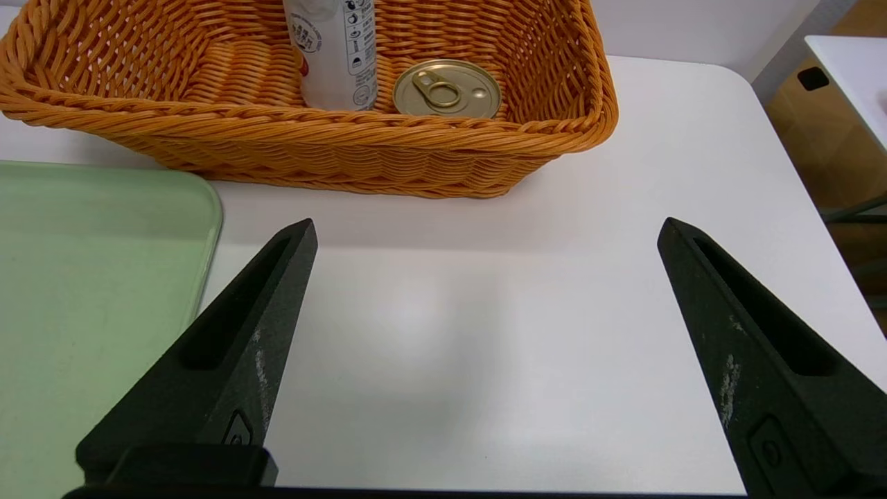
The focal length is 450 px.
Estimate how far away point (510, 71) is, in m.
0.342
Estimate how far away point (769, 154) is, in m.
0.363
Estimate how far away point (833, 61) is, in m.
0.904
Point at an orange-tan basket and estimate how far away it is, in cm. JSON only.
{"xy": [164, 75], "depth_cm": 29.6}
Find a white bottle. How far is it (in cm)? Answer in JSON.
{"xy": [330, 25], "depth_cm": 24.1}
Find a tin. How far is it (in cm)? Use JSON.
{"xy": [445, 87], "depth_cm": 28.8}
